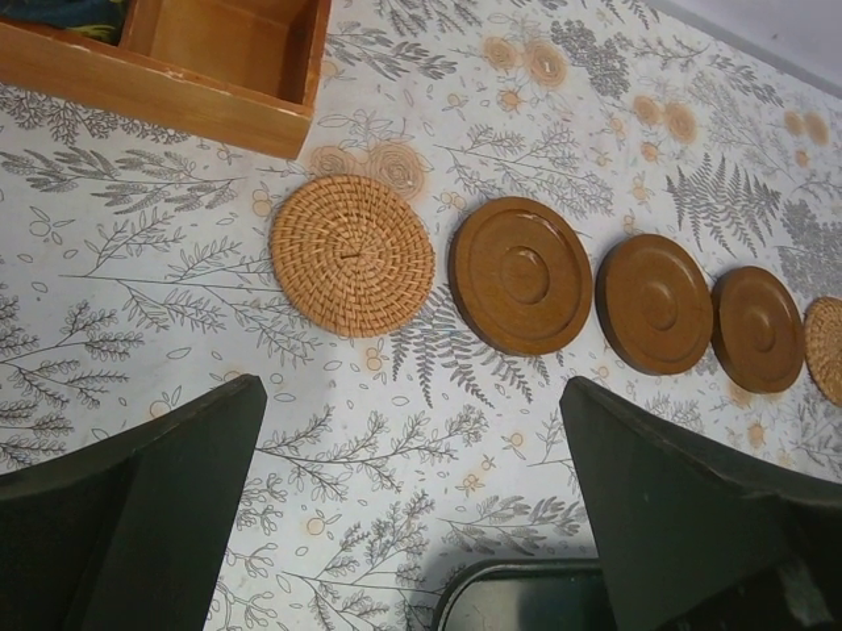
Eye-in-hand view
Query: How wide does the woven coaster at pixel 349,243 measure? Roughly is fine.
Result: 10cm.
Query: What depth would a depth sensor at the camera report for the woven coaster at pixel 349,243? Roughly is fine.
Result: 30cm.
